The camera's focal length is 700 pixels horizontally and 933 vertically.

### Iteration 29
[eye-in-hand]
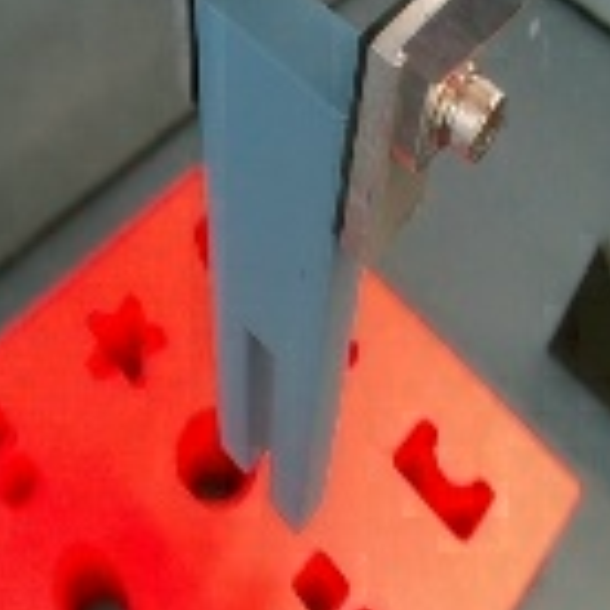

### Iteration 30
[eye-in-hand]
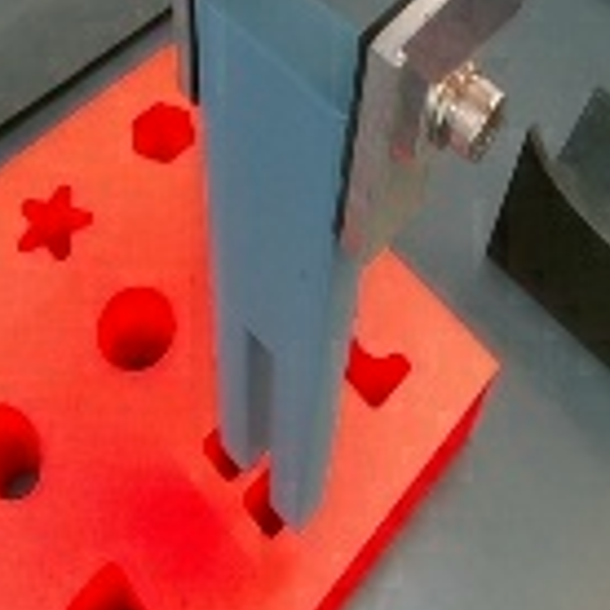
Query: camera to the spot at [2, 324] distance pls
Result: Around 0.30 meters.
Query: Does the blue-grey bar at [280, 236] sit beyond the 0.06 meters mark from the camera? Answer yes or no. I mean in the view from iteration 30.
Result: Yes.
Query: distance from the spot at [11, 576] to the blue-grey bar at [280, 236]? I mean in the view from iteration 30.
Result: Around 0.17 meters.
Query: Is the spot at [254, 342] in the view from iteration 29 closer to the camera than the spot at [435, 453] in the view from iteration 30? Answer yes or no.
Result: Yes.
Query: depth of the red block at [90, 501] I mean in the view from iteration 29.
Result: Around 0.29 meters.
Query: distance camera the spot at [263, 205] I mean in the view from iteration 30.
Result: Around 0.15 meters.
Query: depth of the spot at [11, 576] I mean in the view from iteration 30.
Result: Around 0.26 meters.
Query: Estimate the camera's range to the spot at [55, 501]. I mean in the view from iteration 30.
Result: Around 0.27 meters.
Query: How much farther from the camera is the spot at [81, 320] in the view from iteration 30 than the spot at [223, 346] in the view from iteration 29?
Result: 0.11 meters.
